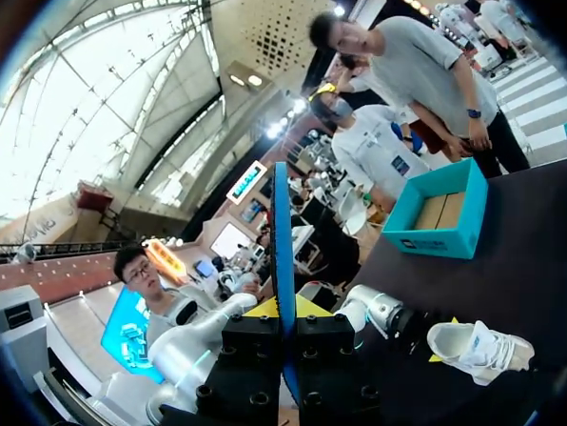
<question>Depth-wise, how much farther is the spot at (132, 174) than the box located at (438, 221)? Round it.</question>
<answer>4.0 m.</answer>
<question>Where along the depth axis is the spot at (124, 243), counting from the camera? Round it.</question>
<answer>4.6 m.</answer>
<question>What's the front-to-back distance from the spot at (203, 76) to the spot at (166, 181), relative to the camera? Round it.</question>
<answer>1.3 m.</answer>
